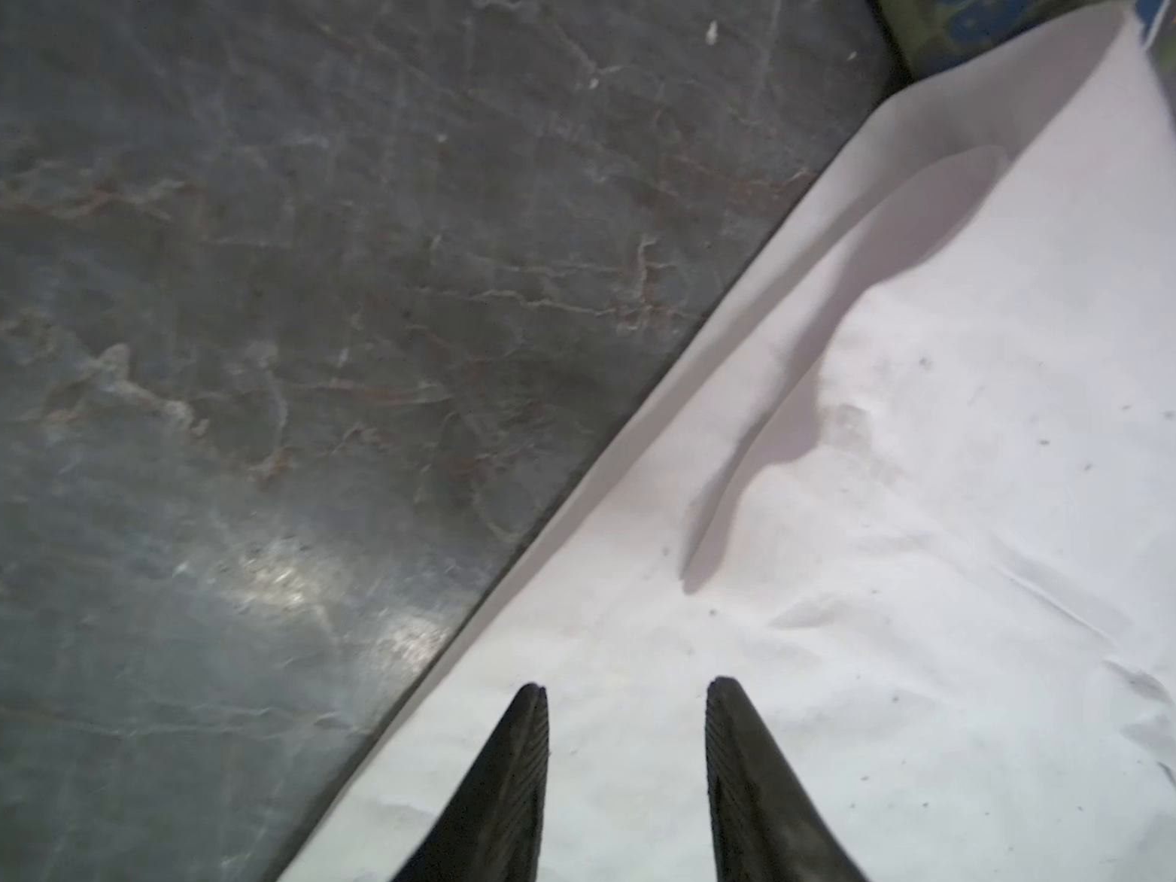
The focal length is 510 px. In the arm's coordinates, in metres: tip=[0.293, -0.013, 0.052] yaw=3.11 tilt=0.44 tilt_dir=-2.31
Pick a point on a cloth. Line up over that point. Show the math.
Cloth: pixel (933, 506)
Where the gripper would land: (574, 615)
Error right in the picture ≈ 0.098 m
Error up in the picture ≈ 0.025 m
Picture right, in the arm's axes = (cos(yaw), sin(yaw)) = (cos(3.11), sin(3.11)) = (-1.000, 0.032)
Picture up, in the arm's axes = (-sin(yaw), cos(yaw)) = (-0.032, -1.000)
Move = error right · picture right + error up · picture up = 0.098 · (-1.000, 0.032) + 0.025 · (-0.032, -1.000) = (-0.099, -0.022) m
Target = tip + move = (0.293, -0.013) + (-0.099, -0.022) = (0.194, -0.035) m
Distance to move = √((-0.099)² + (-0.022)²) = 0.101 m
Lined up already (within 0.02 m)? 0.101 ≥ 0.02, so no
